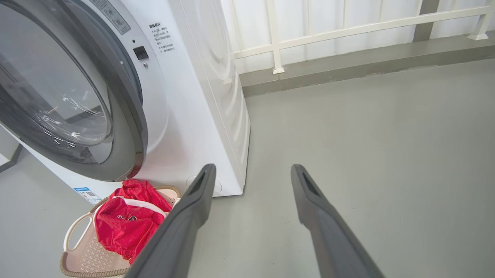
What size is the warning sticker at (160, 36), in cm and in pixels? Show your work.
Actual size ~ 3.6 cm
Edge pixels: (151, 40), (170, 34)
Size in pixels = sqrt((170 - 151)**2 + (40 - 34)**2) = 20 px
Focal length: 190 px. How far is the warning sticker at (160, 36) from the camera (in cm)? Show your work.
Distance from the camera = focal length * actual size / size in pixels = 190 * 3.6 / 20 = 34.2 cm
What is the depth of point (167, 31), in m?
0.323
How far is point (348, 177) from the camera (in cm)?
56.8
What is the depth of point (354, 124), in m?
0.750
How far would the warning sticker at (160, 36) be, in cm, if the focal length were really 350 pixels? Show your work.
Distance from the camera = focal length * actual size / size in pixels = 350 * 3.6 / 20 = 63.0 cm
